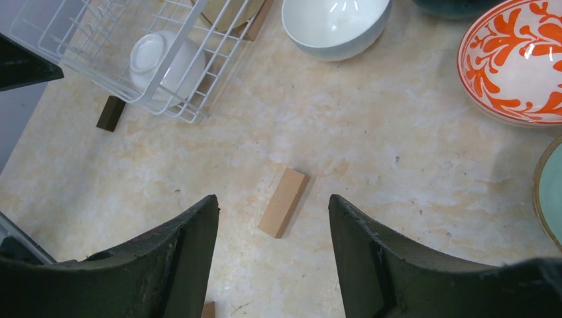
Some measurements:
In the actual world, the point at x=152, y=90 is how far from the light wooden block near x=283, y=201?
About 18.6 centimeters.
Which is further off, the point at x=520, y=60 or the point at x=118, y=144?
The point at x=118, y=144.
Judging from the image, how far is the point at x=319, y=208 from the point at x=525, y=219?
About 17.8 centimeters.
Are the camera and the point at x=319, y=208 separated by more than 60 centimeters?
No.
Is it more than 45 centimeters from the camera to the point at x=15, y=67?
No.
how far away is the light wooden block near x=283, y=201 from the camera in this shot
About 31.0 centimeters.
From where this photo was taken, how far away is the point at x=525, y=219?
About 23.6 centimeters.
